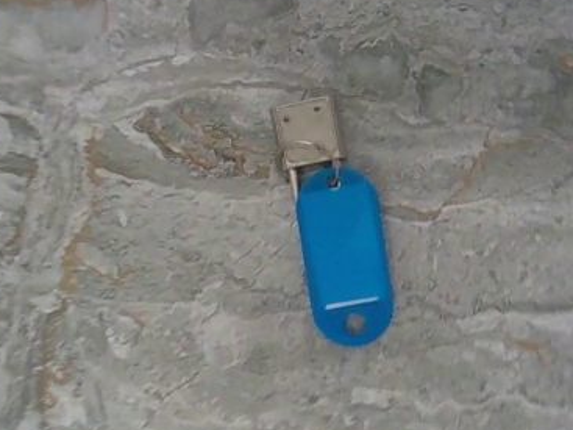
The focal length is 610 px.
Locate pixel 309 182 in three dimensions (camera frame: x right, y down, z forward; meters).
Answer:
(0.006, -0.009, 0.165)

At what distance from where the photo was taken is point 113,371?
0.572ft

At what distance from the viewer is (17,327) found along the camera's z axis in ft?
0.583

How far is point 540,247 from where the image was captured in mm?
164

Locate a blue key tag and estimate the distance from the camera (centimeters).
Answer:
[342, 254], 16.3 centimeters

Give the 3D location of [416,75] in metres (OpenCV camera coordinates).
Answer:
(0.035, -0.038, 0.169)

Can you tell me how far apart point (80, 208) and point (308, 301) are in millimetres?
71

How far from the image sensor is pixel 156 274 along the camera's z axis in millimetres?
174

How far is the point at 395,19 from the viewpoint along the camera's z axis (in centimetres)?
17.0

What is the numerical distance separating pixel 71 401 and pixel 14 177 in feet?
0.223

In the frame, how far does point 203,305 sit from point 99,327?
0.032 metres

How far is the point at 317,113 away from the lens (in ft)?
0.540

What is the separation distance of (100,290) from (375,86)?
0.318 feet

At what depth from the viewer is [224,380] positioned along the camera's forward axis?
0.171 meters

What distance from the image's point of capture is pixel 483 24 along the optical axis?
0.167m
